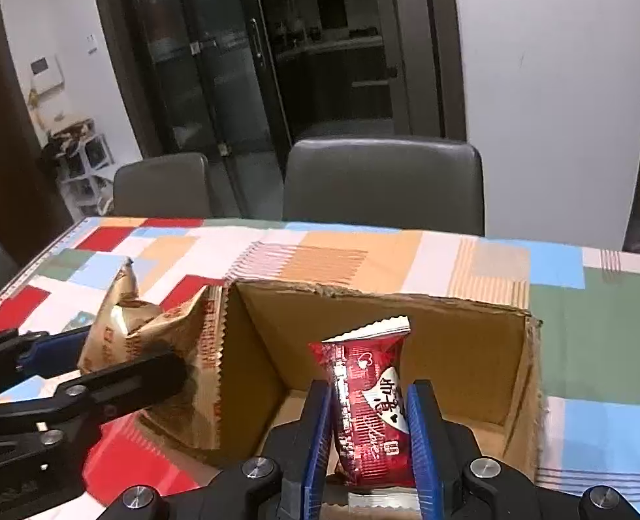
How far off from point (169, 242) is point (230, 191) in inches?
48.65

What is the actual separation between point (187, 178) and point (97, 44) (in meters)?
1.432

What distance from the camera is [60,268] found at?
81.9 centimetres

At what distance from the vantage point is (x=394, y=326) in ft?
0.439

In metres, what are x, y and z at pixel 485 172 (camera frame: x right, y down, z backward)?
(0.550, -0.301, -1.255)

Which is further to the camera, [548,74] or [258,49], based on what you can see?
[258,49]

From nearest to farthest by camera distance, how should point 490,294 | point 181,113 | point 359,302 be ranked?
point 359,302
point 490,294
point 181,113

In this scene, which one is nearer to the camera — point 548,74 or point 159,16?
point 548,74

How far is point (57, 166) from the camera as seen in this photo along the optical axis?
1902mm

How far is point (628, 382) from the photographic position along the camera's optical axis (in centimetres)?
30.2

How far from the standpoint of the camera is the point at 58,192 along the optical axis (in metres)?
1.991

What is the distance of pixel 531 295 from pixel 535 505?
0.435m

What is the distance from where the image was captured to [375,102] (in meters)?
3.234

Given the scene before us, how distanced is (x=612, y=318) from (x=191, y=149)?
1938 mm

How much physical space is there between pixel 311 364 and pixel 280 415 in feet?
0.231

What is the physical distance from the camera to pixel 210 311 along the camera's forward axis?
0.159m

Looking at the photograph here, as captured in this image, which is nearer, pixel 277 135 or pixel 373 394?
pixel 373 394

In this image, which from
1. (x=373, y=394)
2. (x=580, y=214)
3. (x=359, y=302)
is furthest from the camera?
(x=580, y=214)

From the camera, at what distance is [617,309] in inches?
14.92

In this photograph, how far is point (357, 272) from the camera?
55.0 centimetres

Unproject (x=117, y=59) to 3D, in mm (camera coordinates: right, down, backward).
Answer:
(-1009, -970, -1606)

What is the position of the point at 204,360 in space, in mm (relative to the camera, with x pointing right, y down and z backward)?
(-46, 39, -152)

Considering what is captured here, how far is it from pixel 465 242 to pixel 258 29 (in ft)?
4.140
